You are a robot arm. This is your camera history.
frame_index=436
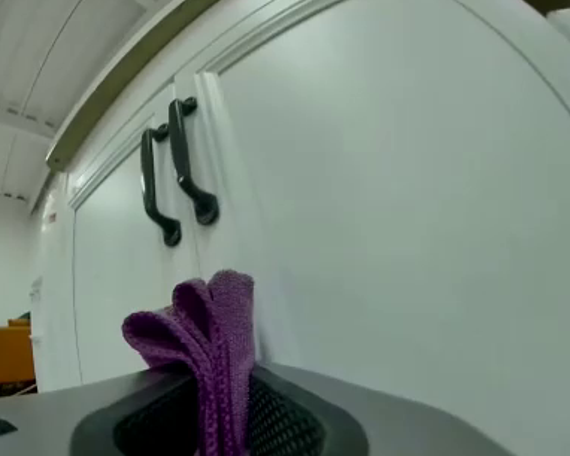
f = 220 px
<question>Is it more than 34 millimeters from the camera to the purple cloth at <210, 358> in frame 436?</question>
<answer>Yep</answer>
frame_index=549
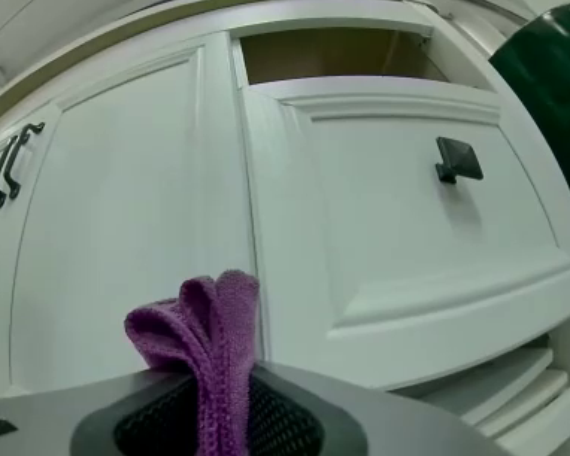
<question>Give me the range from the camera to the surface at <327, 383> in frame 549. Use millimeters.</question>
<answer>76</answer>
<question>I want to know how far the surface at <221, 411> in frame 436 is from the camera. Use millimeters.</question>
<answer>71</answer>
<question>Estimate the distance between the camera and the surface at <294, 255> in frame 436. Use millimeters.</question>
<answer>116</answer>
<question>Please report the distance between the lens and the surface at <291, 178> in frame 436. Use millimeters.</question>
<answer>126</answer>
